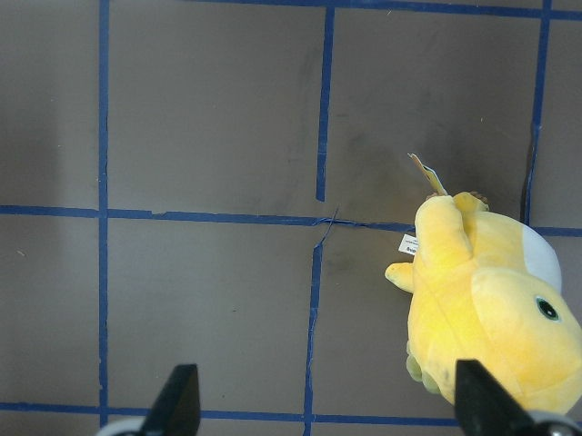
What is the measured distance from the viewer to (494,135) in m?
0.464

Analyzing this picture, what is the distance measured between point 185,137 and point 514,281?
1.136ft

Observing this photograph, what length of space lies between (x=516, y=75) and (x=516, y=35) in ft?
0.139

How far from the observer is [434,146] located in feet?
1.525

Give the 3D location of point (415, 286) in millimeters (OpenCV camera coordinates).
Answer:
(105, 57, 359)

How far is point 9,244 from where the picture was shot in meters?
0.473

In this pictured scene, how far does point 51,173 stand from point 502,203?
50.2cm

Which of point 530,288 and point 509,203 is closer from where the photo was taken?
point 530,288

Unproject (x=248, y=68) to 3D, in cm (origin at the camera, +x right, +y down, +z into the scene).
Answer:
(-4.7, -16.3, 45.6)

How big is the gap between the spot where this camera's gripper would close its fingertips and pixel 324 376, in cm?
35.3

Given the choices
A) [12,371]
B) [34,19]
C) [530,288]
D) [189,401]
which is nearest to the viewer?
[189,401]

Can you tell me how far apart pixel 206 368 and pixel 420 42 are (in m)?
0.435

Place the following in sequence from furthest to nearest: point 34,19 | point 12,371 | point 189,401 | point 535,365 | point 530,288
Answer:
point 12,371 > point 34,19 > point 530,288 > point 535,365 > point 189,401

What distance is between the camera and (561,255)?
0.476 m

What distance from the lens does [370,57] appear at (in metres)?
0.456

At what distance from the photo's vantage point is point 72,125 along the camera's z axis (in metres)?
0.461

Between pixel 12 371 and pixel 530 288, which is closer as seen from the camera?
pixel 530 288

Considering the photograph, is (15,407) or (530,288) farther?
(15,407)

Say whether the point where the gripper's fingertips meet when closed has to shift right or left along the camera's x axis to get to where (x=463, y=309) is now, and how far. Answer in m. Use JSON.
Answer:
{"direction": "right", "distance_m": 0.111}

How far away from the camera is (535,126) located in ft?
1.520

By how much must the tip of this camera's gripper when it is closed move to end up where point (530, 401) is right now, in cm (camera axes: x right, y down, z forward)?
(14.2, 6.0, 11.2)

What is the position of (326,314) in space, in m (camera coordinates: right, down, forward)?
(0.040, 0.109, 0.483)

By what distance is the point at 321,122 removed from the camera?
462mm

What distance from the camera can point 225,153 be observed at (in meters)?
0.465

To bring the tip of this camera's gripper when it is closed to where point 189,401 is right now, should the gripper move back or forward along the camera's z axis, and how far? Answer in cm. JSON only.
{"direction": "back", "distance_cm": 2.8}

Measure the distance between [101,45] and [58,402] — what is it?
1.344 ft

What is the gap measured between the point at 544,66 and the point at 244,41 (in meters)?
0.327
